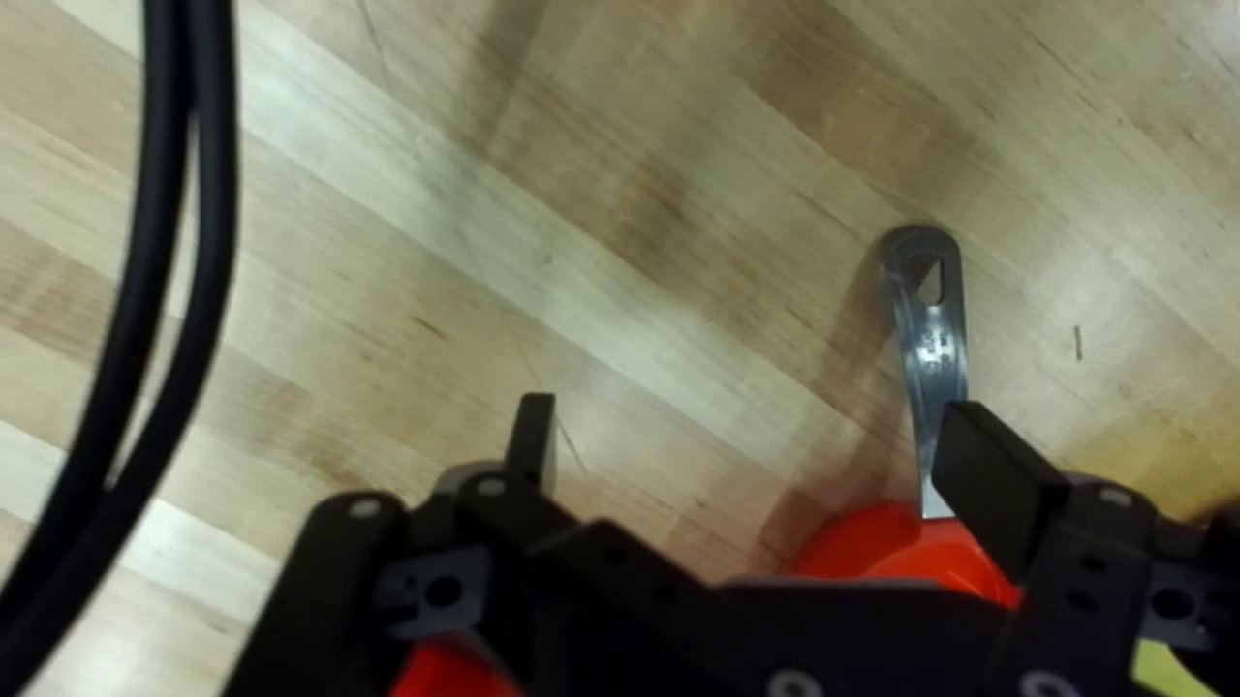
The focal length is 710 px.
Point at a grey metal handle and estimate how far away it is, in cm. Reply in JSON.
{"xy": [927, 322], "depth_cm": 18.4}
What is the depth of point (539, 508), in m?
0.11
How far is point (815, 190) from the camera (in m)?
0.18
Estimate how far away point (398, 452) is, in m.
0.20
